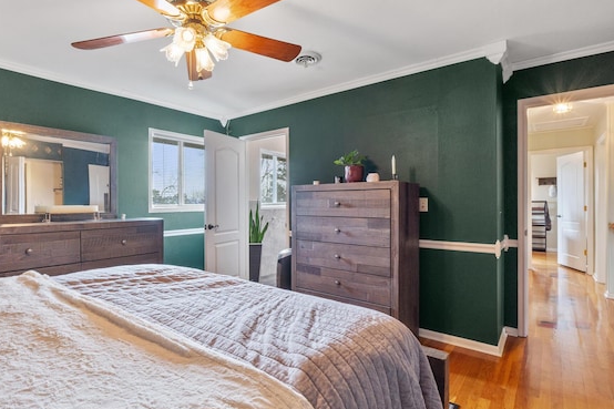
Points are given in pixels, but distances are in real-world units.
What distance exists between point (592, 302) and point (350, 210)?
3.34 meters

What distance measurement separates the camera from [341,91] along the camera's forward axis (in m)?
3.40

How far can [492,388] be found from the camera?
2.14 meters

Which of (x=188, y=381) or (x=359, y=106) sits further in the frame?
(x=359, y=106)

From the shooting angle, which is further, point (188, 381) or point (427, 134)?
point (427, 134)

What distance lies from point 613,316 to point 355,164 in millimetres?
3051

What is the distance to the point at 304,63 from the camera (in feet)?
9.20

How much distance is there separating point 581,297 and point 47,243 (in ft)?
18.4

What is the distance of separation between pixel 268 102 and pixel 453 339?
3072 mm

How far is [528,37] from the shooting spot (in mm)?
2450

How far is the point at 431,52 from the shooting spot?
2.68 metres

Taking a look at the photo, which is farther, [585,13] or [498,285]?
[498,285]

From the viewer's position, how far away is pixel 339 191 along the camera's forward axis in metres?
2.79

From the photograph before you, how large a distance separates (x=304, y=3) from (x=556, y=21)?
166 centimetres

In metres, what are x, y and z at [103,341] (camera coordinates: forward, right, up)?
(0.87, -0.55, -0.37)

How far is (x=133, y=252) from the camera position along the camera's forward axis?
117 inches

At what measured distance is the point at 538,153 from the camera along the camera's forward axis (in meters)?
5.72

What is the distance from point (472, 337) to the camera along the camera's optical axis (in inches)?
106

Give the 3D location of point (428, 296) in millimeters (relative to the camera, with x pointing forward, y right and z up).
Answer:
(2916, 1050, -800)

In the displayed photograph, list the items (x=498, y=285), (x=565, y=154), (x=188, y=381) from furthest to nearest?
1. (x=565, y=154)
2. (x=498, y=285)
3. (x=188, y=381)

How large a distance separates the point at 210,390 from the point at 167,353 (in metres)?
0.22

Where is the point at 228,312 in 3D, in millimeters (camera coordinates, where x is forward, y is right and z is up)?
(1142, -273, -374)

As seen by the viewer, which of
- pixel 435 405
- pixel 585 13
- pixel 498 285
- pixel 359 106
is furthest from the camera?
pixel 359 106
